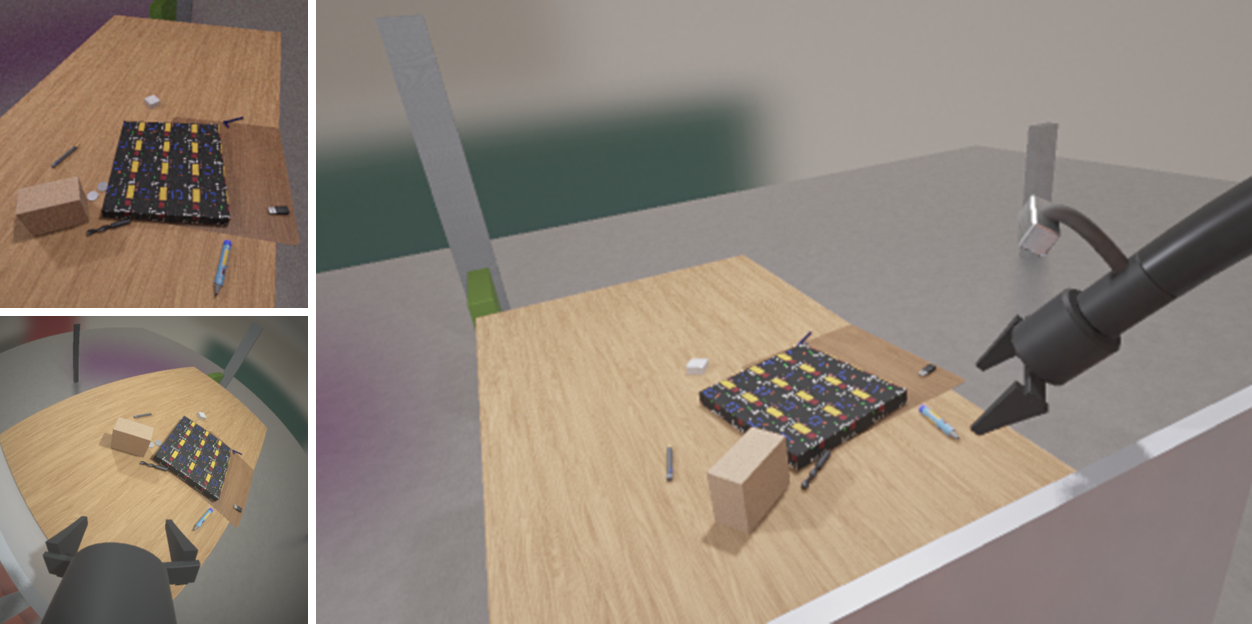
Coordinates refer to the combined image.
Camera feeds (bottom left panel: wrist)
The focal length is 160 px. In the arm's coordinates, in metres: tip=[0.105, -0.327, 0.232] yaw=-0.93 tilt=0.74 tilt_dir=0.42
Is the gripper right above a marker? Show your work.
Marker: at (203, 519)
Going straight down, the gripper lands at: (112, 539)
Gap right in the picture ≈ 0.239 m
Gap up in the picture ≈ 0.058 m
Picture right, in the arm's axes = (cos(yaw), sin(yaw)) = (cos(-0.93), sin(-0.93)) = (0.598, -0.802)
Picture up, in the arm's axes = (-sin(yaw), cos(yaw)) = (0.802, 0.598)
Move = gap right × picture right + gap up × picture up = 0.239 × (0.598, -0.802) + 0.058 × (0.802, 0.598) = (0.189, -0.157) m
Target = tip + move = (0.105, -0.327) + (0.189, -0.157) = (0.294, -0.484) m
Length of the move = √(0.189² + (-0.157)²) = 0.246 m
Lined up (within 0.02 m)? 0.246 ≥ 0.02, so no
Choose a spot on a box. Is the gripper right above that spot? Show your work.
Box: at (131, 437)
Going straight down, the gripper lands at: (112, 539)
Gap right in the picture ≈ 0.022 m
Gap up in the picture ≈ 0.247 m
Picture right, in the arm's axes = (cos(yaw), sin(yaw)) = (cos(-0.93), sin(-0.93)) = (0.598, -0.802)
Picture up, in the arm's axes = (-sin(yaw), cos(yaw)) = (0.802, 0.598)
Move = gap right × picture right + gap up × picture up = 0.022 × (0.598, -0.802) + 0.247 × (0.802, 0.598) = (0.211, 0.130) m
Target = tip + move = (0.105, -0.327) + (0.211, 0.130) = (0.316, -0.197) m
Length of the move = √(0.211² + 0.130²) = 0.248 m
Lined up (within 0.02 m)? 0.248 ≥ 0.02, so no
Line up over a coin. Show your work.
Coin: at (158, 442)
Going straight down, the gripper lands at: (112, 539)
Gap right in the picture ≈ 0.118 m
Gap up in the picture ≈ 0.302 m
Picture right, in the arm's axes = (cos(yaw), sin(yaw)) = (cos(-0.93), sin(-0.93)) = (0.598, -0.802)
Picture up, in the arm's axes = (-sin(yaw), cos(yaw)) = (0.802, 0.598)
Move = gap right × picture right + gap up × picture up = 0.118 × (0.598, -0.802) + 0.302 × (0.802, 0.598) = (0.313, 0.086) m
Target = tip + move = (0.105, -0.327) + (0.313, 0.086) = (0.418, -0.241) m
Length of the move = √(0.313² + 0.086²) = 0.325 m
Already lined up (within 0.02 m)? 0.325 ≥ 0.02, so no
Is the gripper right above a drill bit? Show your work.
Drill bit: at (154, 466)
Going straight down, the gripper lands at: (112, 539)
Gap right in the picture ≈ 0.101 m
Gap up in the picture ≈ 0.206 m
Picture right, in the arm's axes = (cos(yaw), sin(yaw)) = (cos(-0.93), sin(-0.93)) = (0.598, -0.802)
Picture up, in the arm's axes = (-sin(yaw), cos(yaw)) = (0.802, 0.598)
Move = gap right × picture right + gap up × picture up = 0.101 × (0.598, -0.802) + 0.206 × (0.802, 0.598) = (0.226, 0.042) m
Target = tip + move = (0.105, -0.327) + (0.226, 0.042) = (0.331, -0.285) m
Length of the move = √(0.226² + 0.042²) = 0.230 m
Lined up (within 0.02 m)? 0.230 ≥ 0.02, so no
